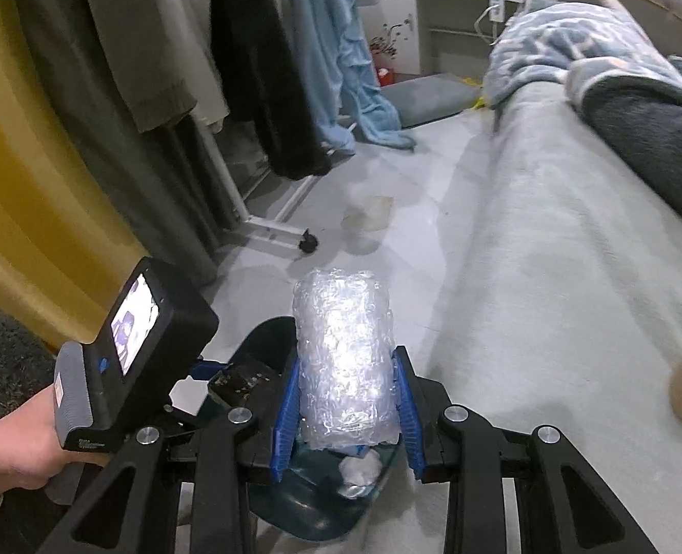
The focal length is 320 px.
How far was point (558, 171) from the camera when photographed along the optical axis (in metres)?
0.247

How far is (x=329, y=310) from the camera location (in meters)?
0.113

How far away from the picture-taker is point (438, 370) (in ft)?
0.761

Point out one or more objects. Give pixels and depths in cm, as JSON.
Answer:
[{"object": "knobbly bubble-wrap roll", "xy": [343, 358], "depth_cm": 10.3}]

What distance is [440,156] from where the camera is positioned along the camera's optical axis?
38.67 inches

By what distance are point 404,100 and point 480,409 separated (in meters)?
1.249

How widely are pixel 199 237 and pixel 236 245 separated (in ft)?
0.383

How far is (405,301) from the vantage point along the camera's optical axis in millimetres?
691

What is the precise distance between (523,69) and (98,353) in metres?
0.742

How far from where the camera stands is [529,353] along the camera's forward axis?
6.40 inches

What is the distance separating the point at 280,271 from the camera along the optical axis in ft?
2.611

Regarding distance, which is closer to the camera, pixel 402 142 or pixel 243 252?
pixel 243 252

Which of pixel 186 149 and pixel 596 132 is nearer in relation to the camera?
pixel 596 132

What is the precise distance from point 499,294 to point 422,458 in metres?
0.178

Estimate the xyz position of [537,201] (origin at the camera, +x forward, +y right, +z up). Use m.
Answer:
(0.239, 0.177, 0.068)

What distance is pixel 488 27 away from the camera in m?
0.957

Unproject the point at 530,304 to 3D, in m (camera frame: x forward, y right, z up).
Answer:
(0.184, 0.128, -0.019)

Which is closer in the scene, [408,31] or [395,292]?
[395,292]
